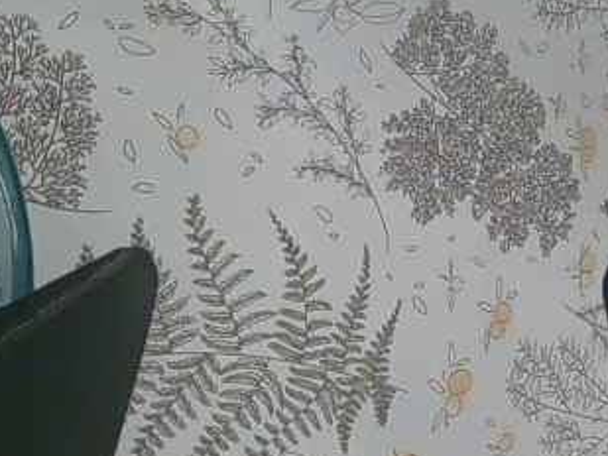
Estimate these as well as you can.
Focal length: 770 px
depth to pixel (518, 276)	336 mm
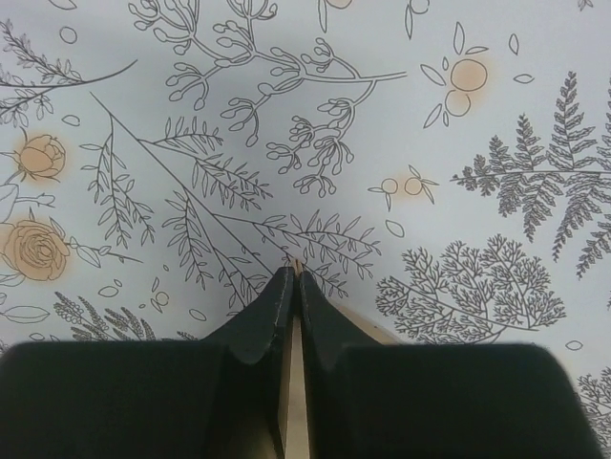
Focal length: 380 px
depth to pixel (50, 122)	145 mm
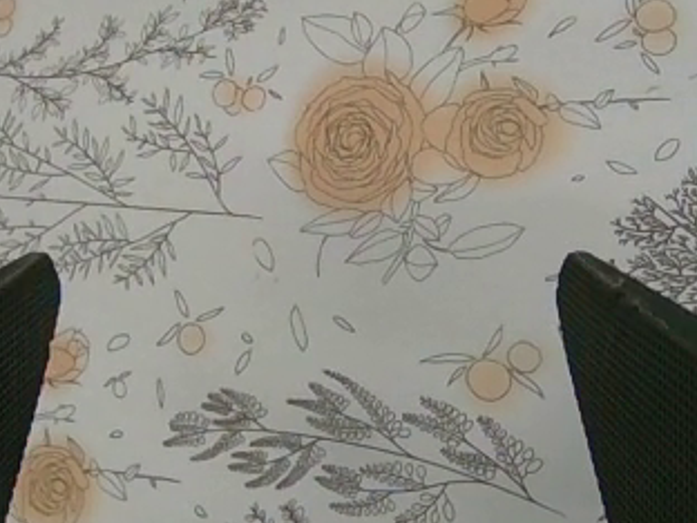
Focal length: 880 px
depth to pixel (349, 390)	246 mm
